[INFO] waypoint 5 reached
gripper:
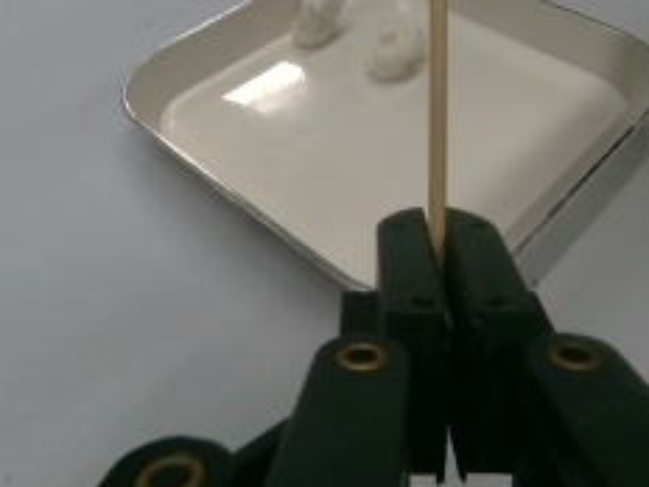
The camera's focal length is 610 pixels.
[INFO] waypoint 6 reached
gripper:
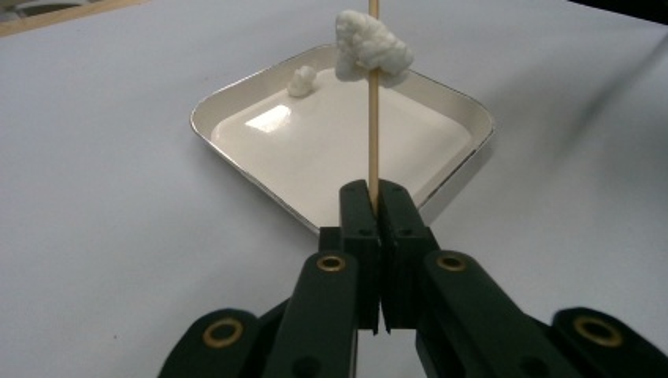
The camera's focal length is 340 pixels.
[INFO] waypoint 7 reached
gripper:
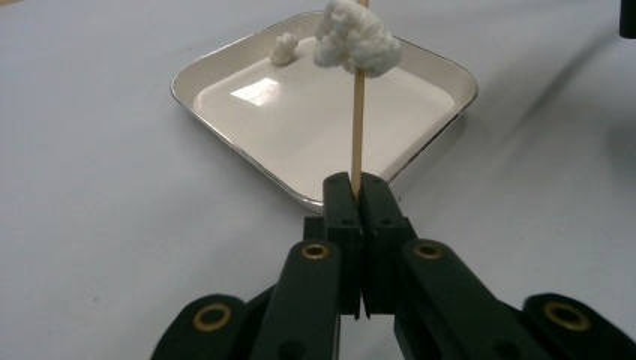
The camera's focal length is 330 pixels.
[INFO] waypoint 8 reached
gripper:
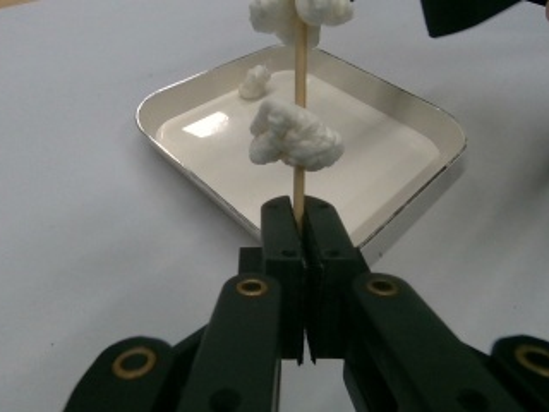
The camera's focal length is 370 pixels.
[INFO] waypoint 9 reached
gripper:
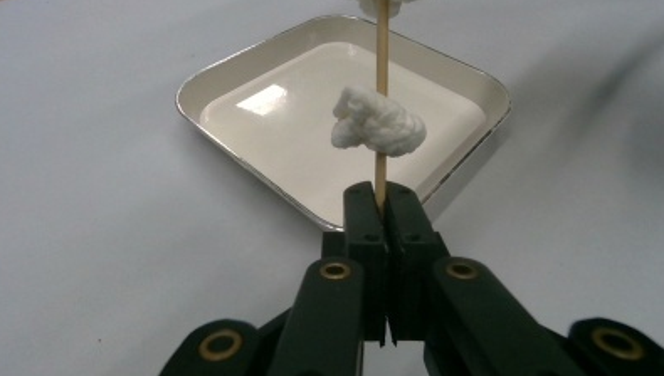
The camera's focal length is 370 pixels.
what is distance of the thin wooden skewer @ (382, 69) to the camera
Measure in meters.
0.112m
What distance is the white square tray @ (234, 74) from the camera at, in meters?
0.228m
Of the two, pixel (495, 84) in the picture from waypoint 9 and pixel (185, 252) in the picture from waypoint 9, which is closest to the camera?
Pixel (185, 252) in the picture from waypoint 9
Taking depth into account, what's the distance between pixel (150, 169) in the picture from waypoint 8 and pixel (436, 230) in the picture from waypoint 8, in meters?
0.154m
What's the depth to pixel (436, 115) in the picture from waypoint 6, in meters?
0.244m
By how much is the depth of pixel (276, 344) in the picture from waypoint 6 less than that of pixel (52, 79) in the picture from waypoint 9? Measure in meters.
0.185m
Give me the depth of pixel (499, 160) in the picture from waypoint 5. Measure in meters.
0.201m
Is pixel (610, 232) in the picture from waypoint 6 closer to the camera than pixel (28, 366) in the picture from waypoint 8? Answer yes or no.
No
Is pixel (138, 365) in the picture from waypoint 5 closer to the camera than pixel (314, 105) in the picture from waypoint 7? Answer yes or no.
Yes
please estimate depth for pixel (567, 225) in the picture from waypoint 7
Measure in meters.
0.159m
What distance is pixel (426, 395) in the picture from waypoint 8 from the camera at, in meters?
0.048m
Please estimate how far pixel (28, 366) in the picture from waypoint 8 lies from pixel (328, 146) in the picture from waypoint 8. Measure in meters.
0.130m
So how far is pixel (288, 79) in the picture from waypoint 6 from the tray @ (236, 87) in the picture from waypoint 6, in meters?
0.044m
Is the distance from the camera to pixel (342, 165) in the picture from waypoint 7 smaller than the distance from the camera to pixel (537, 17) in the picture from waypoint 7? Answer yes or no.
Yes
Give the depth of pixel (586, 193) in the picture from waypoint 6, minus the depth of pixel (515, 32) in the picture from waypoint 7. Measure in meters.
-0.083m
